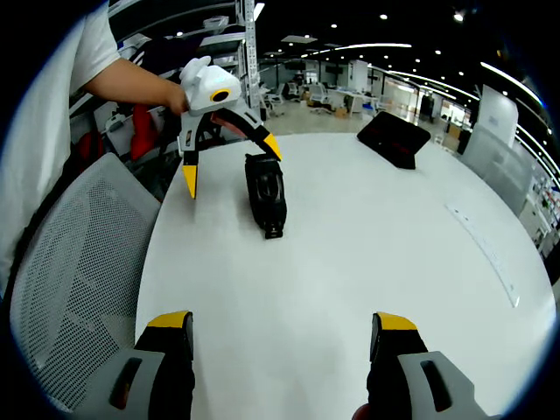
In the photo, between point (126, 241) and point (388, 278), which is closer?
point (388, 278)

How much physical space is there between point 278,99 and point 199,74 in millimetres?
5185

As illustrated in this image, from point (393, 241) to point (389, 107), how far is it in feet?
18.190

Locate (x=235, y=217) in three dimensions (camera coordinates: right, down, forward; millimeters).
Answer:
(-71, -8, 276)

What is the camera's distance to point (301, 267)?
0.211 metres

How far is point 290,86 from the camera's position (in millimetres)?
4284

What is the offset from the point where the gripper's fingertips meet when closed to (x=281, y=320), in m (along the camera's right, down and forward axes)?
(-0.005, 0.036, 0.040)

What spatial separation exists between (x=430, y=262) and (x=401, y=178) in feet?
0.764

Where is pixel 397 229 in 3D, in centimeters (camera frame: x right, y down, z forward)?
(17.9, 1.1, 24.8)

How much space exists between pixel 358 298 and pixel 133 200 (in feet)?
1.261

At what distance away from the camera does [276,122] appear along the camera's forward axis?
304.4cm

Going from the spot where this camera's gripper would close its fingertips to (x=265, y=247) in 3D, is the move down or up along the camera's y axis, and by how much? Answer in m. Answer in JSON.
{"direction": "up", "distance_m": 0.030}

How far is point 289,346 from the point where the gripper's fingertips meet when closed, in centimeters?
5.9

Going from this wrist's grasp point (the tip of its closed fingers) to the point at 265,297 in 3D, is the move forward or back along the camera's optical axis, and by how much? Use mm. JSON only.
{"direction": "forward", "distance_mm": 59}

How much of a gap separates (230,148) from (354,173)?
35.1 cm

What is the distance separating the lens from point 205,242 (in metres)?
0.241

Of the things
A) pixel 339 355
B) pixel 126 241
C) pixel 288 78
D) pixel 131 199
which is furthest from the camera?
pixel 288 78

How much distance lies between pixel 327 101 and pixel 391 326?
4915 millimetres

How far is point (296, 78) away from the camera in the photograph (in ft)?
14.072

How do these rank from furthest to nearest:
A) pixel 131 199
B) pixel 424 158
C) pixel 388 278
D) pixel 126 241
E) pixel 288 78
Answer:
pixel 288 78
pixel 424 158
pixel 131 199
pixel 126 241
pixel 388 278

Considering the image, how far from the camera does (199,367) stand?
0.408ft

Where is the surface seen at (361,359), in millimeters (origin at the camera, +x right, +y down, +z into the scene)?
(76, 131, 130)

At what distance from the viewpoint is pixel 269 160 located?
231 millimetres

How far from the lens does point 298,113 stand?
3.592 meters

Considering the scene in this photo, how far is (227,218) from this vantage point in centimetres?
27.6

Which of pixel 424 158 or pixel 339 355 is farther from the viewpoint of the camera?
pixel 424 158

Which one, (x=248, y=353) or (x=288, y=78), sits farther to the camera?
(x=288, y=78)
